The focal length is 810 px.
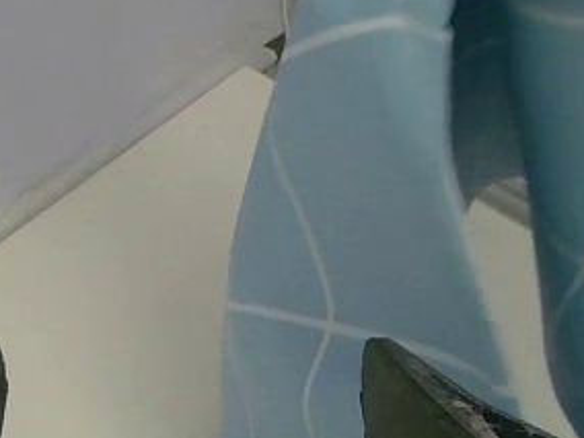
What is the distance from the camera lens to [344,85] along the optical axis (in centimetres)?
17.5

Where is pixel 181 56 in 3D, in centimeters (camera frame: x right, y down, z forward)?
(-9.0, -13.0, 64.7)

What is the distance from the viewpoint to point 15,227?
23.18 inches

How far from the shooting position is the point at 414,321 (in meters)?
0.188

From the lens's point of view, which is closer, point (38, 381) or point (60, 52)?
point (38, 381)

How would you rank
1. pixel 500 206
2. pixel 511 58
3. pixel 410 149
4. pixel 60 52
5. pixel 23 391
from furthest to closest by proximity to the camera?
1. pixel 500 206
2. pixel 60 52
3. pixel 23 391
4. pixel 511 58
5. pixel 410 149

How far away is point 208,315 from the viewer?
53.6cm

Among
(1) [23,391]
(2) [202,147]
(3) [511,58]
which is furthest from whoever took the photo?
(2) [202,147]

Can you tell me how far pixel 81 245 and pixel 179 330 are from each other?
0.109m

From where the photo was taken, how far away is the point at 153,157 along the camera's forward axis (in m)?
0.634

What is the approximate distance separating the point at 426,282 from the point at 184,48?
499 millimetres

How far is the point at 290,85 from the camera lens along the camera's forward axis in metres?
0.187

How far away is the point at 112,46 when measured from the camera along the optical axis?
58.5 centimetres

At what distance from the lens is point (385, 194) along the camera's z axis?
0.179 m

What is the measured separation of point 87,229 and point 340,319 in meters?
0.418

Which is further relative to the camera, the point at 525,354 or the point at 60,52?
the point at 60,52

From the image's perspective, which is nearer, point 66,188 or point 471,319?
point 471,319

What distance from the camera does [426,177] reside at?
0.171 m

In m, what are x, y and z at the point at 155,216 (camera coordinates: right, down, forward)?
(-0.103, -0.001, 0.594)

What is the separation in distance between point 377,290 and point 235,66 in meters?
0.529

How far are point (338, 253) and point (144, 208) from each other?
42.2 centimetres

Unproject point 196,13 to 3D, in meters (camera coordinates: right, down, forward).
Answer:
(-0.076, -0.162, 0.635)

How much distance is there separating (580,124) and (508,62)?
0.023 m
